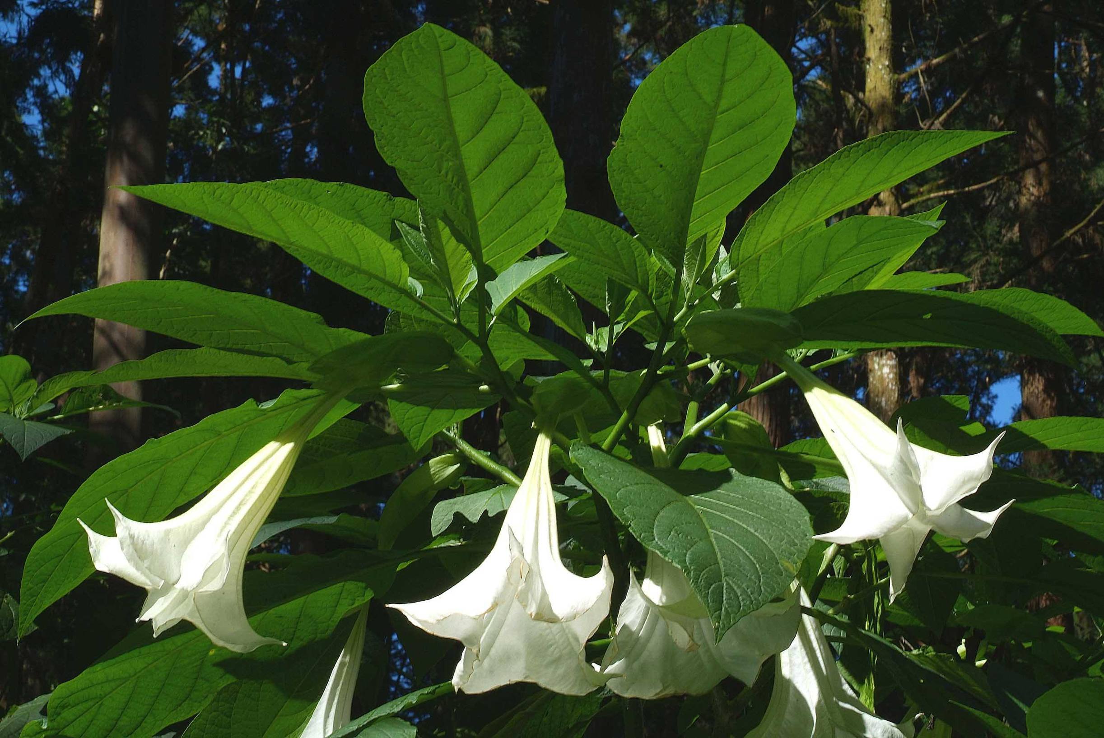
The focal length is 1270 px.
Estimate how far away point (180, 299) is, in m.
1.029
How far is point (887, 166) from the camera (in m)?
1.015
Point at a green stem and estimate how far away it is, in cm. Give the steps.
Pixel: (484, 460)
Opposite edges: (443, 433), (520, 485)
Span in pixels = √((520 − 443)² + (485 − 433)²) = 93 px
Physical span ≈ 8.9 cm
Distance = focal length × physical span / span in pixels = 1270 × 8.9 / 93 = 121.5 cm
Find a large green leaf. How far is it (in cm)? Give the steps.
Pixel: (155, 489)
Opposite edges: (22, 585), (310, 389)
Span in pixels = √((310 − 22)² + (585 − 389)²) = 348 px
Physical span ≈ 29.9 cm
Distance = focal length × physical span / span in pixels = 1270 × 29.9 / 348 = 109.1 cm
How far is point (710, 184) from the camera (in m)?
1.012
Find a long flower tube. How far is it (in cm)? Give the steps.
Pixel: (522, 602)
Opposite edges: (505, 684), (549, 439)
Span in pixels = √((549 − 505)² + (684 − 439)²) = 249 px
Physical span ≈ 17.5 cm
Distance = focal length × physical span / span in pixels = 1270 × 17.5 / 249 = 89.3 cm
